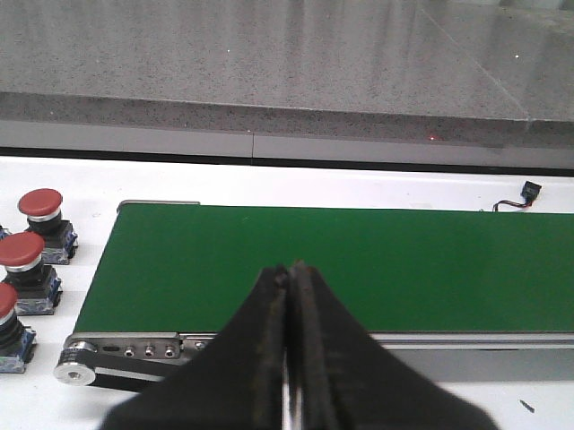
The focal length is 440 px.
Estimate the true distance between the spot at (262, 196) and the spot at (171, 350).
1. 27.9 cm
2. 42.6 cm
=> 1
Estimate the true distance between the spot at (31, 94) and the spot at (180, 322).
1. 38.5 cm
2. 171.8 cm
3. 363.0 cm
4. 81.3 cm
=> 1
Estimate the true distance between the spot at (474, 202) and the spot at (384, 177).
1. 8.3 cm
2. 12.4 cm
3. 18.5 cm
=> 2
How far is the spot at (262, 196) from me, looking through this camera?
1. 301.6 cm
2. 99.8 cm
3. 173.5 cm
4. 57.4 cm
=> 4
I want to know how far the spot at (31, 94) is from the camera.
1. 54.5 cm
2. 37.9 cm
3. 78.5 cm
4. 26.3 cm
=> 1
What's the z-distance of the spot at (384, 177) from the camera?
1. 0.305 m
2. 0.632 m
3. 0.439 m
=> 2
